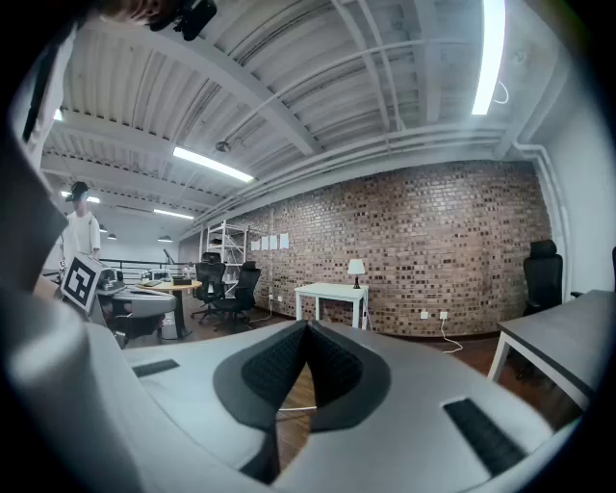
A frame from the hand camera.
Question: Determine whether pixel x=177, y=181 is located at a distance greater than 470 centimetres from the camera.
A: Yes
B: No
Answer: B

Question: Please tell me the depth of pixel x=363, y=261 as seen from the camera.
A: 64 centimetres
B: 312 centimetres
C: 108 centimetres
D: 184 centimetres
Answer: D

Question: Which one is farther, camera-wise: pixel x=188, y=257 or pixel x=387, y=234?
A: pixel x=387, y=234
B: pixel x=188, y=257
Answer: B

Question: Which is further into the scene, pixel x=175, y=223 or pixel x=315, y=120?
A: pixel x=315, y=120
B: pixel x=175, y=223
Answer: B

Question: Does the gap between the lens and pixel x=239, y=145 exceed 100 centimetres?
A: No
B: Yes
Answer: B

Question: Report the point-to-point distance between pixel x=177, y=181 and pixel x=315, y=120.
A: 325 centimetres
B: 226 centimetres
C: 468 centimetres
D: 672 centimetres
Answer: A

